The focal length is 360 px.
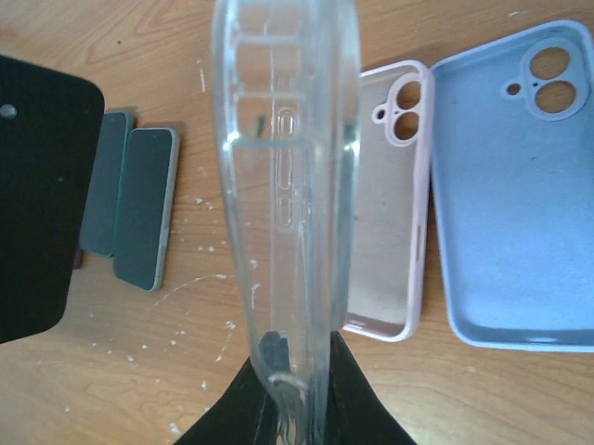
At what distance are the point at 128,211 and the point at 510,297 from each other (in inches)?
12.46

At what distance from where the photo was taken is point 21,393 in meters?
0.456

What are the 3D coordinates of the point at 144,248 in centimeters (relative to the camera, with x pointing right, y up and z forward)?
(-13.8, -2.5, 32.8)

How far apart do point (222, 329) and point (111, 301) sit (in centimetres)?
15.3

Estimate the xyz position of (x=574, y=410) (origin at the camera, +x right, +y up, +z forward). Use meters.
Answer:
(0.126, -0.086, 0.164)

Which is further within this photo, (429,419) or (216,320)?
(216,320)

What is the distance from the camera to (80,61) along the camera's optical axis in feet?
1.430

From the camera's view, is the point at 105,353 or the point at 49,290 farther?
the point at 105,353

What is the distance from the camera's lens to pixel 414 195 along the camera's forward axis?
18.9 centimetres

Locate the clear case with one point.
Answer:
(288, 185)

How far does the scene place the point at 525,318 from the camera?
0.174m

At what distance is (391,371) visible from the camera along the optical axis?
0.209 meters

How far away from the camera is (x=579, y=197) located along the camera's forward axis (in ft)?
0.542

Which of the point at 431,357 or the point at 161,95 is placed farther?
the point at 161,95

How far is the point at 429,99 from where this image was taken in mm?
190

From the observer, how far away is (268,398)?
0.217 ft

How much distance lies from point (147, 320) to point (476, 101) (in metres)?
0.314

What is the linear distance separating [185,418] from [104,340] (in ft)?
0.432
